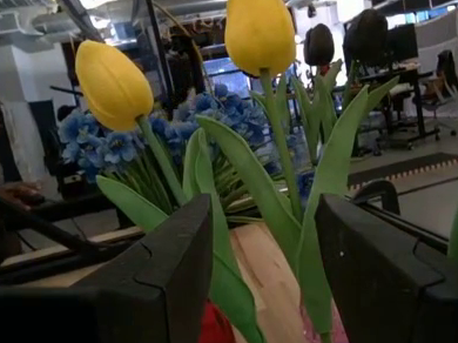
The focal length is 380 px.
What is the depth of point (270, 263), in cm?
59.2
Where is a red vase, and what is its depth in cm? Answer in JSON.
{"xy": [220, 328], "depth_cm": 41.8}
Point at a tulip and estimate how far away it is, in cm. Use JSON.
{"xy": [115, 85], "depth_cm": 19.6}
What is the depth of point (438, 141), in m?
4.453
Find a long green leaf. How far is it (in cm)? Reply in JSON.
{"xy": [331, 172], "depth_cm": 17.9}
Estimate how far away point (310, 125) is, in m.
0.385
